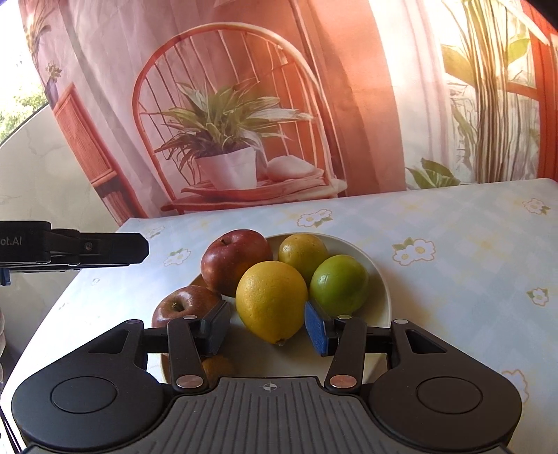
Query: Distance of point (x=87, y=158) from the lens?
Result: 61.5cm
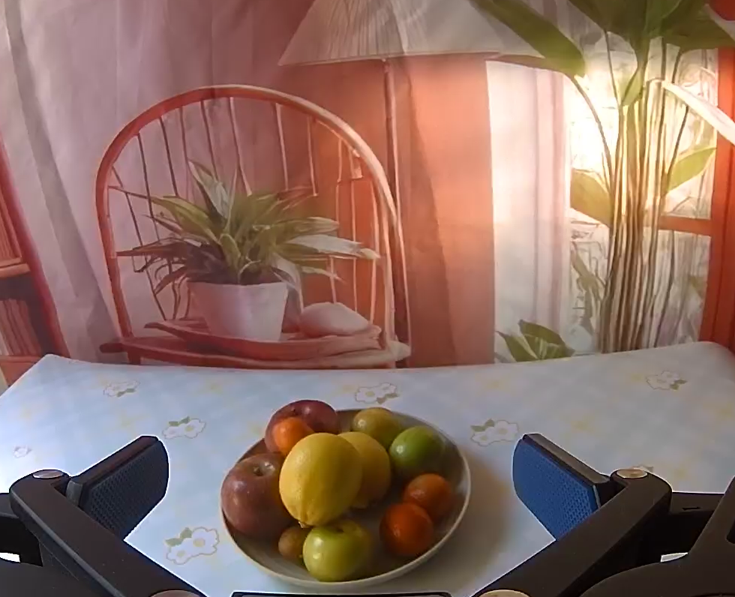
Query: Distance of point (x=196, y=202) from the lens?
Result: 68.0cm
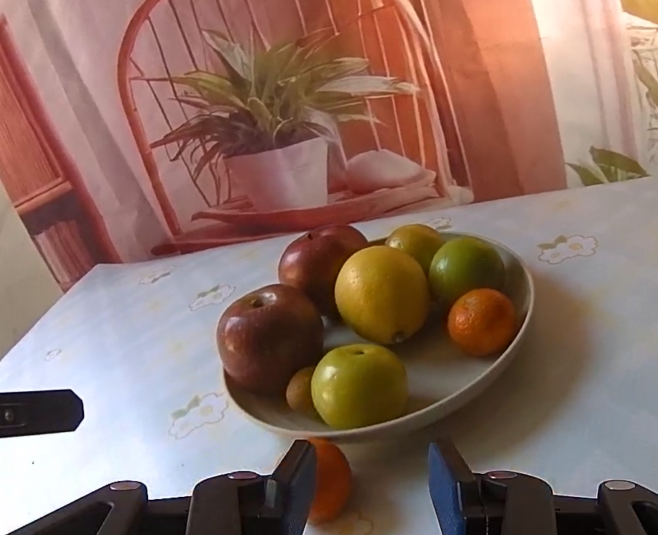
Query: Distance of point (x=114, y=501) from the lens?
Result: 8.0cm
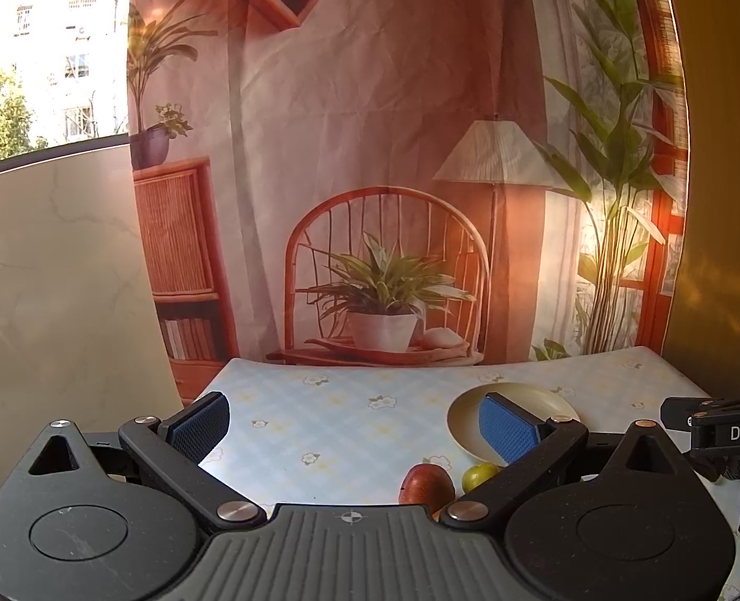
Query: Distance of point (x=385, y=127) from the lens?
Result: 66.2cm
